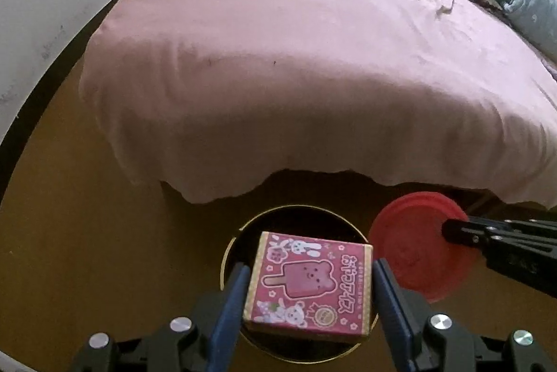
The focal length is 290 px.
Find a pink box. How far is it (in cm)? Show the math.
Pixel: (310, 288)
Opposite edges: (251, 280), (370, 295)
Size in the image = sqrt((370 - 251)**2 + (295 - 280)**2) = 120 px
Real size ~ 4.8 cm
Distance = focal length * real size / size in the image = 290 * 4.8 / 120 = 11.6 cm
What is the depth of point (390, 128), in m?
0.407
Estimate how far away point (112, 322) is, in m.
0.471
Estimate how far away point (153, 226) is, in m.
0.602
